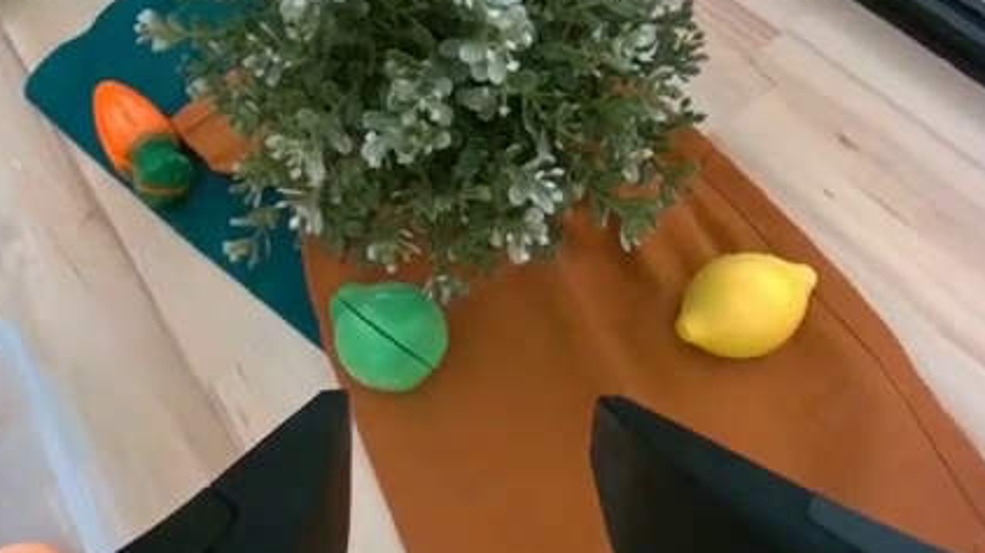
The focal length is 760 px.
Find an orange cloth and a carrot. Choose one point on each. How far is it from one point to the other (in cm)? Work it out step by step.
Orange cloth: pixel (822, 409), depth: about 31.2 cm
Carrot: pixel (127, 117), depth: about 42.9 cm
Offset across the image: about 36.1 cm
Depth offset = 42.9 - 31.2 = 11.7 cm
Distance = sqrt(offset across the image^2 + depth offset^2) = sqrt(36.1^2 + 11.7^2) = 37.9 cm
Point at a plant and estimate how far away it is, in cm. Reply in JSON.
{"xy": [453, 57], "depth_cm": 21.0}
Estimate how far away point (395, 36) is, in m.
0.228
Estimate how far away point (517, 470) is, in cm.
33.4
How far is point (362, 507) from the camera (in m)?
0.349
